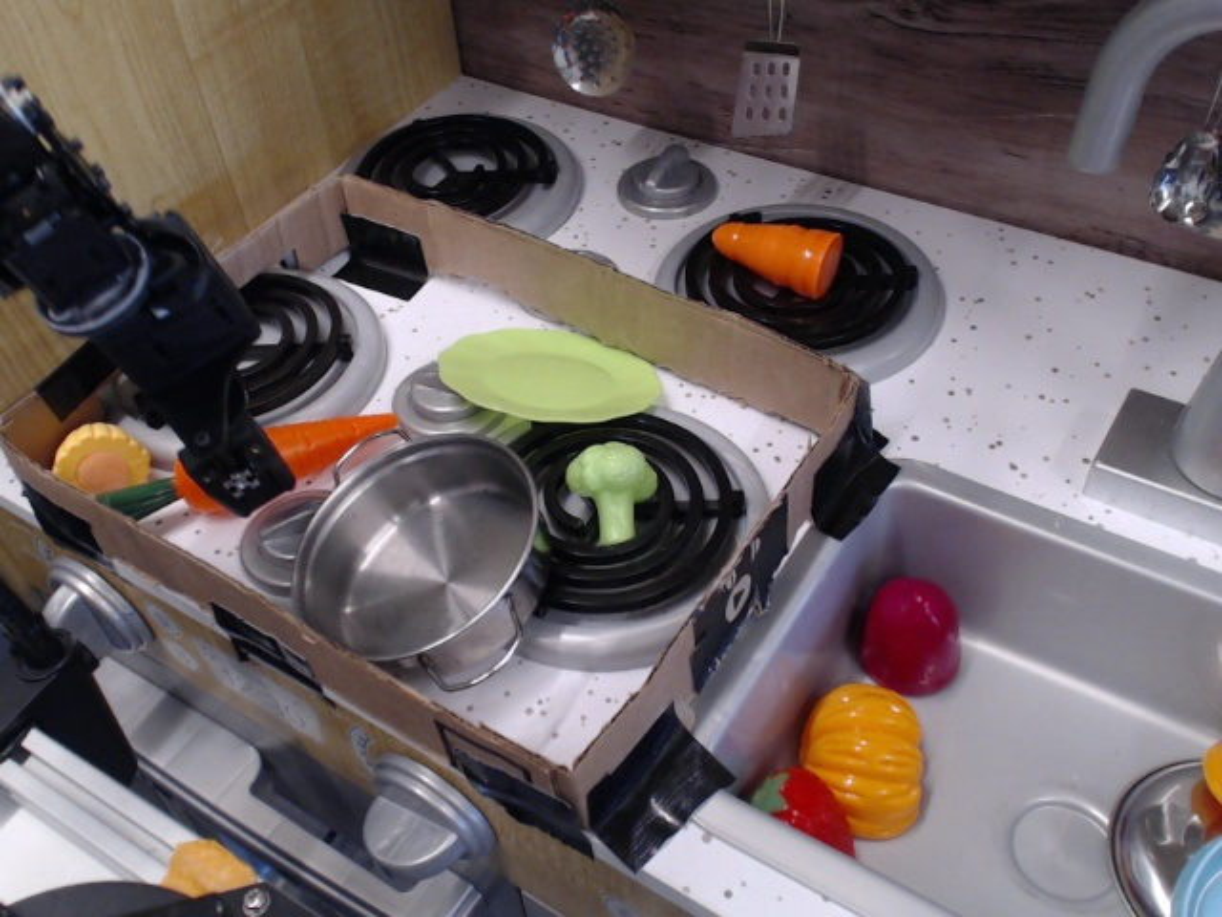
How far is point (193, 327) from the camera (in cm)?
40.1
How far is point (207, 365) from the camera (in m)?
0.414
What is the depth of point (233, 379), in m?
0.490
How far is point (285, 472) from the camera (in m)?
0.446
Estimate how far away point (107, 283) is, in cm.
37.3
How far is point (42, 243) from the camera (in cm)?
35.0
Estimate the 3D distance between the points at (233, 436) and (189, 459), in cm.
1.7
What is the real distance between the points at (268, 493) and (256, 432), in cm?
4.0
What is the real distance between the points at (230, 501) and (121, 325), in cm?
8.3
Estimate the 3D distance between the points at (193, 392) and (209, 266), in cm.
4.8
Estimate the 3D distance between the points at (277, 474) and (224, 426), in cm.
3.2
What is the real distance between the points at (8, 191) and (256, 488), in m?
0.141
